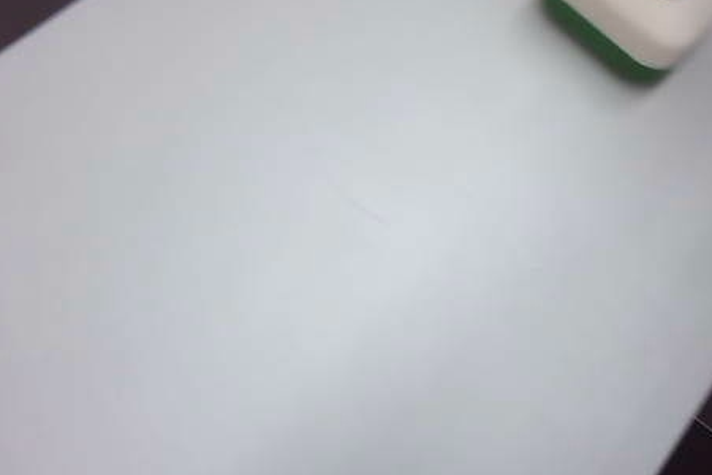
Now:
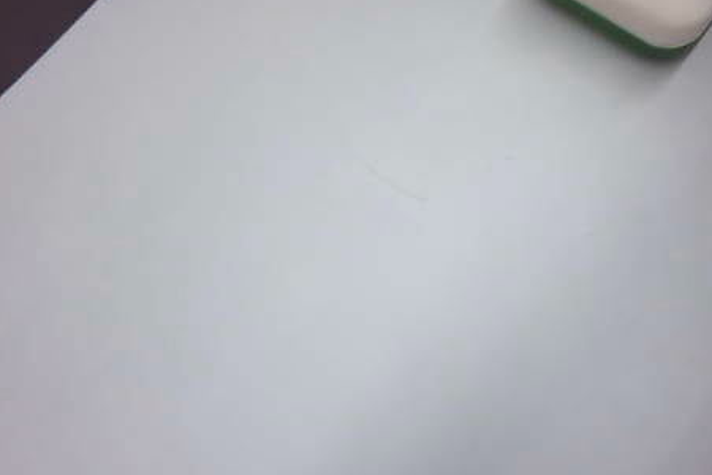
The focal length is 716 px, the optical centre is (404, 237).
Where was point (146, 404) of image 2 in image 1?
[91, 400]
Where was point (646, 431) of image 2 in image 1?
[578, 458]
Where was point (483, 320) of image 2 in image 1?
[437, 344]
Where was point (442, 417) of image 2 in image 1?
[392, 433]
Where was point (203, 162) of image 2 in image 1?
[174, 166]
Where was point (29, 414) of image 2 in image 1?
out of view
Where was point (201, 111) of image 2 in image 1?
[177, 117]
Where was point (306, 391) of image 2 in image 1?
[260, 399]
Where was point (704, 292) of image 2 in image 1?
[634, 335]
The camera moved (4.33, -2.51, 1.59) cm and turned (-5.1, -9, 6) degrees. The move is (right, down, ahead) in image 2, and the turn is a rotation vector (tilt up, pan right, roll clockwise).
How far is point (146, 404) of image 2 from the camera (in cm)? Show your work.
Match in image 1: (91, 400)
Lens distortion: small
With the camera's turn undone = (91, 400) rotated by (5.1, 9, -6) degrees = (235, 351)
Disparity in x = 235 - 146 = 89 px
Pixels from centre = 235 - 404 = -169 px
Depth = (focal length × move right - pixels from centre × move ahead) / disparity = (716 × 4.33 - (-169) × 1.59) / 89 = (3100.28 - (-268.71)) / 89 = 3368.99 / 89 = 37.9 cm
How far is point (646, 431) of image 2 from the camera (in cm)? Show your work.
Match in image 1: (578, 458)
Lens distortion: small
With the camera's turn undone = (578, 458) rotated by (5.1, 9, -6) degrees = (717, 374)
Disparity in x = 717 - 646 = 71 px
Pixels from centre = 717 - 404 = 313 px
Depth = (focal length × move right - pixels from centre × move ahead) / disparity = (716 × 4.33 - 313 × 1.59) / 71 = (3100.28 - 497.67) / 71 = 2602.61 / 71 = 36.7 cm
